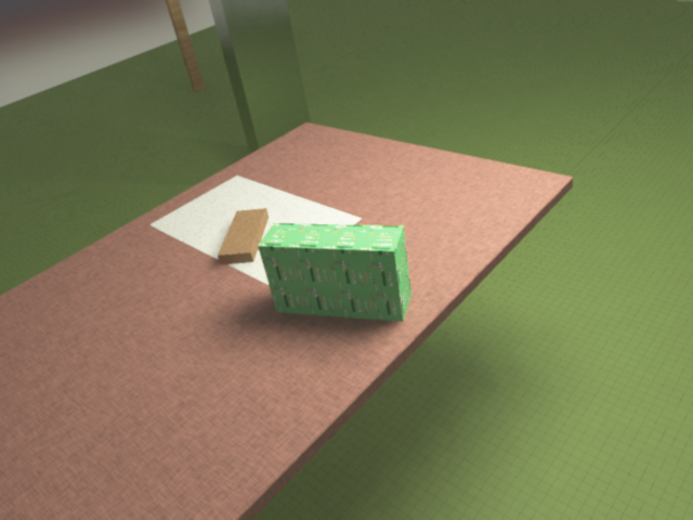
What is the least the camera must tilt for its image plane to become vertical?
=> approximately 35 deg
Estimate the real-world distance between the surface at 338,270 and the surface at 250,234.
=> approximately 35.2 cm
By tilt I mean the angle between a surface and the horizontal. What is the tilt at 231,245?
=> approximately 0 deg
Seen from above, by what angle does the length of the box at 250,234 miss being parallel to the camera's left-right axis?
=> approximately 86 deg
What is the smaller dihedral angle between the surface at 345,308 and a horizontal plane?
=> approximately 90 deg
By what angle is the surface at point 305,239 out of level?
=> approximately 0 deg
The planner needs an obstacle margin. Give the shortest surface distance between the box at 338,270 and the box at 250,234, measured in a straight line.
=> approximately 13.0 cm
